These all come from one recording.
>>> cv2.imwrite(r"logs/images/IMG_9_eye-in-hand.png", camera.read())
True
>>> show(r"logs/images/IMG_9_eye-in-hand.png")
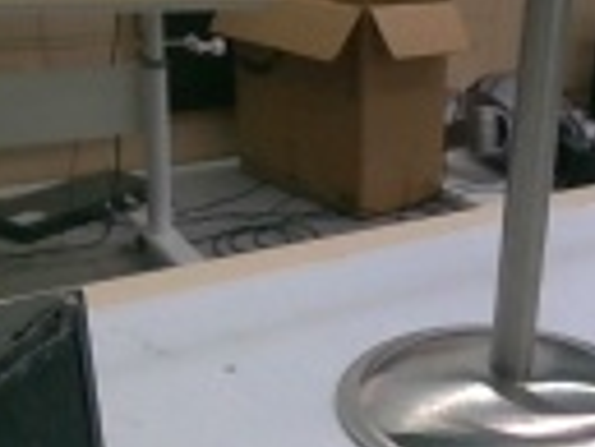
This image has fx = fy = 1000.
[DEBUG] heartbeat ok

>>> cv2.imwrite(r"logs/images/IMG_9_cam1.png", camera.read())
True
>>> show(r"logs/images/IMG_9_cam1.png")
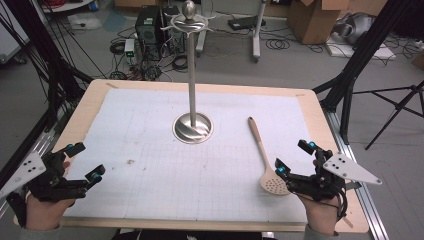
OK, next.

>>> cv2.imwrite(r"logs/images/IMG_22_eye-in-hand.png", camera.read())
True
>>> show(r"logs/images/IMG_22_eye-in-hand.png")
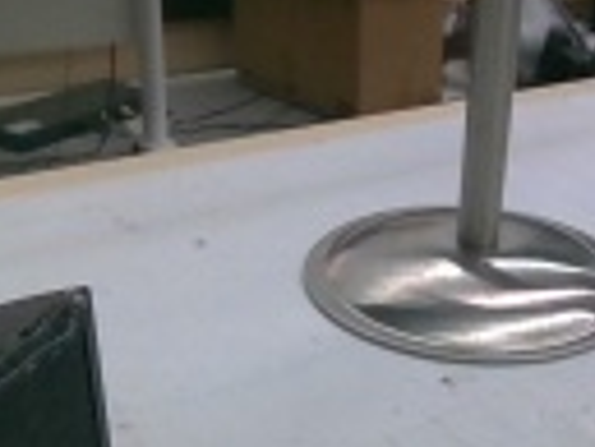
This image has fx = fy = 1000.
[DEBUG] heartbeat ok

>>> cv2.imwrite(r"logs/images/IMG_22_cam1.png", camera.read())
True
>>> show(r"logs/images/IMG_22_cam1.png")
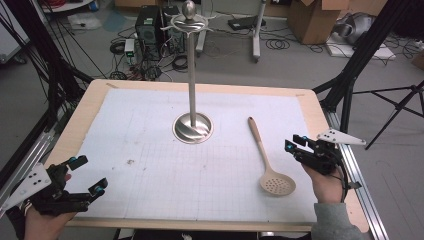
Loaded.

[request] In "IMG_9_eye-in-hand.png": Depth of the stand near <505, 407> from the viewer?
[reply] Approx. 1.4 feet
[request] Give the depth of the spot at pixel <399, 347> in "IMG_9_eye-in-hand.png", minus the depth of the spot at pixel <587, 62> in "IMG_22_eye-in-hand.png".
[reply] -6.4 feet
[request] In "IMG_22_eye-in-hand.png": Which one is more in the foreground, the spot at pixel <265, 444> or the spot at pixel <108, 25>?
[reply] The spot at pixel <265, 444>
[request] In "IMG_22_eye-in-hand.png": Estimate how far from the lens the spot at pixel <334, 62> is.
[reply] Approx. 7.5 feet
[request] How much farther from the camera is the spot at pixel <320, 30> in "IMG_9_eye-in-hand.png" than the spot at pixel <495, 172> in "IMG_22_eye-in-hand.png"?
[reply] 5.7 feet
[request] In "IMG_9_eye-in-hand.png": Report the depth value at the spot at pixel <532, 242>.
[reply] Approx. 1.3 feet
